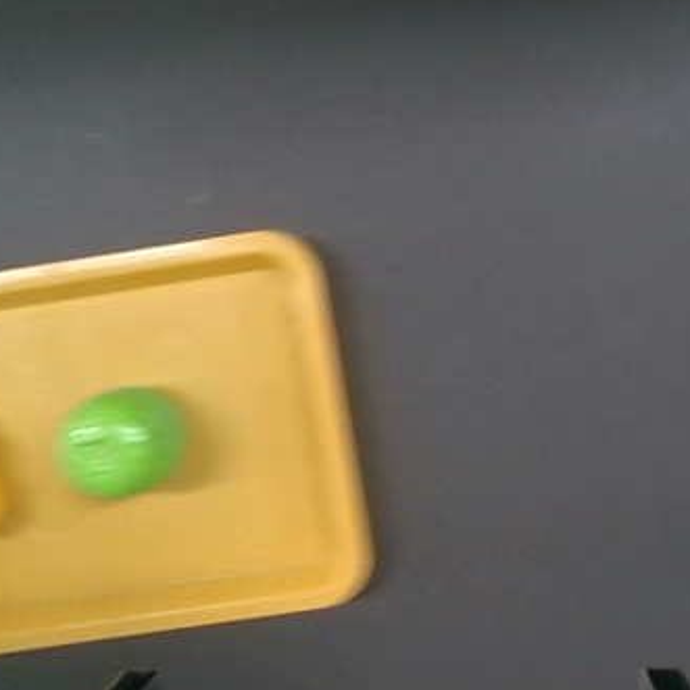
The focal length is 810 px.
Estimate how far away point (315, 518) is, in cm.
58.3
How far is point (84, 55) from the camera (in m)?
0.533
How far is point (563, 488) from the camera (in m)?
0.586
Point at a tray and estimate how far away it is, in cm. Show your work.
Location: (249, 326)
Opposite edges: (71, 262), (130, 635)
Apparent size = √((130 - 71)² + (635 - 262)²) = 378 px
True size ≈ 26.3 cm
Depth = focal length × true size / apparent size = 810 × 26.3 / 378 = 56.4 cm
